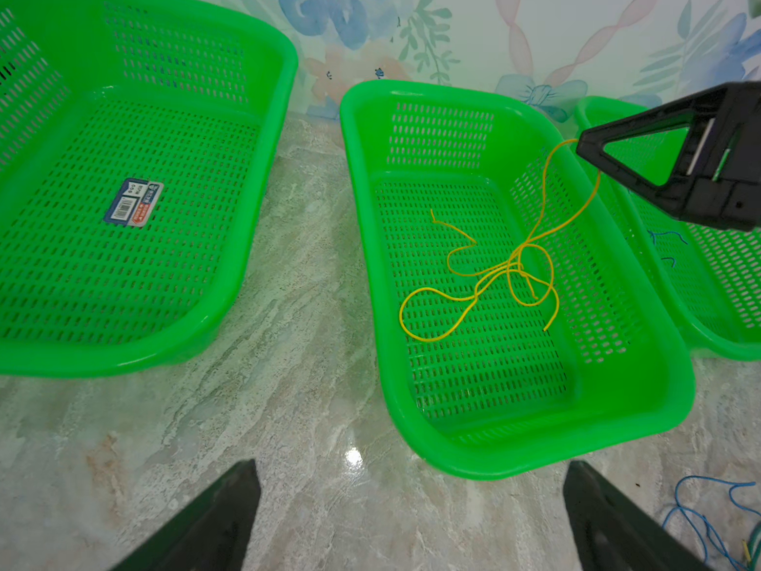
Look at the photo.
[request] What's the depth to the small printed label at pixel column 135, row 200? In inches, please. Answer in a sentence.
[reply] The small printed label at pixel column 135, row 200 sits 12.7 in from the camera.
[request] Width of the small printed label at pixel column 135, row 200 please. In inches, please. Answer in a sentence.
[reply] The small printed label at pixel column 135, row 200 is approximately 1.5 in in width.
